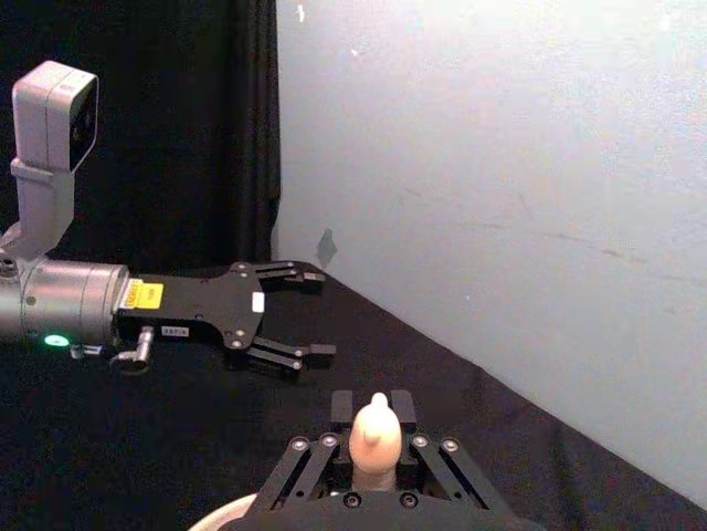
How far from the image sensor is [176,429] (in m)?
0.38

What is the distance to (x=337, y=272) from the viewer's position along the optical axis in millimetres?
779

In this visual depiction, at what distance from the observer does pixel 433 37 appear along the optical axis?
1.746 feet

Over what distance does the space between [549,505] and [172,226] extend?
0.82 m

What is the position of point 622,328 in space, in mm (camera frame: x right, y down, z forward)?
(242, 55, 384)

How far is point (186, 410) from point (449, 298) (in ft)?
1.09

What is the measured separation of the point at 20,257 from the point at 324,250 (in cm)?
57.2

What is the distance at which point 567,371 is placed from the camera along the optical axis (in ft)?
1.42

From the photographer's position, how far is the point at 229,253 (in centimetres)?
97.6

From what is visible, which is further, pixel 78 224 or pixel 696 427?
pixel 78 224

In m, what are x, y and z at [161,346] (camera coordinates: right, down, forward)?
(-0.221, 0.095, 0.506)

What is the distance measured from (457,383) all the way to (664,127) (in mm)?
307

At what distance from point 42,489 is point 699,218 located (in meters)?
0.52

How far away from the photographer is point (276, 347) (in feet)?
0.97

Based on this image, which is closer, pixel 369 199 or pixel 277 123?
pixel 369 199

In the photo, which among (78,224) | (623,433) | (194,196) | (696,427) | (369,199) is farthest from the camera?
(194,196)

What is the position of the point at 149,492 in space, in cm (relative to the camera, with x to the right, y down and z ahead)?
(-14.6, 16.4, 31.2)

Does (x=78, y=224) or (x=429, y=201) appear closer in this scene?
(x=429, y=201)

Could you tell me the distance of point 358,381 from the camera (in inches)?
18.68

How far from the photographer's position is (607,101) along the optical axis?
374 millimetres

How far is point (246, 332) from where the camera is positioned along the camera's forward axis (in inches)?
11.66

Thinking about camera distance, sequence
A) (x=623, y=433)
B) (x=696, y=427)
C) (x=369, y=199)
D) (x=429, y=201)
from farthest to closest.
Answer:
(x=369, y=199) > (x=429, y=201) > (x=623, y=433) > (x=696, y=427)

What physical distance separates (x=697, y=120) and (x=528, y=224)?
6.39 inches
